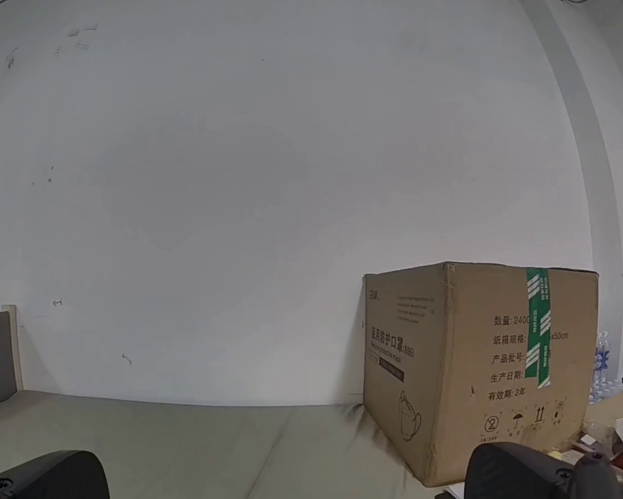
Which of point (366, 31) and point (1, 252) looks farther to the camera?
point (366, 31)

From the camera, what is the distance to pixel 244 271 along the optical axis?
1159mm

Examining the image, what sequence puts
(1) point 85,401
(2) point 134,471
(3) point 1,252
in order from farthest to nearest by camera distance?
(3) point 1,252 > (1) point 85,401 > (2) point 134,471

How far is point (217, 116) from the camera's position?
1227 mm

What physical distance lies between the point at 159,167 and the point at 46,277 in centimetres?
67.7

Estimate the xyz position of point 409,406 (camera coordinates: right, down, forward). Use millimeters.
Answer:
(254, 383, 712)

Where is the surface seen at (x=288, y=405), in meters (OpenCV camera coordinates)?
(-0.081, 0.577, 1.089)

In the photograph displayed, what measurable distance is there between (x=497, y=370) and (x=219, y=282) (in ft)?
3.086

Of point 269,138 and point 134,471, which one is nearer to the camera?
point 134,471

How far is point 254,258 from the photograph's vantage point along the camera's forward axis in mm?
1170

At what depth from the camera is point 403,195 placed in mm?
1284

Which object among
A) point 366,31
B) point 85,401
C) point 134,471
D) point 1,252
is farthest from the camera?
point 366,31

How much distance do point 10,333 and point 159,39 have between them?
1528mm

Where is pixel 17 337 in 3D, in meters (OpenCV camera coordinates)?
(-1.298, 0.337, 0.970)

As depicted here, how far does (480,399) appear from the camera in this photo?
0.579 metres

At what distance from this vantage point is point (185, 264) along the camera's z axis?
113.2 cm

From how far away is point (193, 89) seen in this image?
1.231 metres

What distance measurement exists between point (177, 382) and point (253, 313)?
0.402 m

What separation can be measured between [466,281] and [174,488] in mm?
754

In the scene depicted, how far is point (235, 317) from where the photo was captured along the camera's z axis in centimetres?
113.1

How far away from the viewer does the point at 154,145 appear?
1.176 m

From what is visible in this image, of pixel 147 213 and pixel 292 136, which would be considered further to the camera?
pixel 292 136

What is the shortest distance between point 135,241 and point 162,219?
13.8 cm
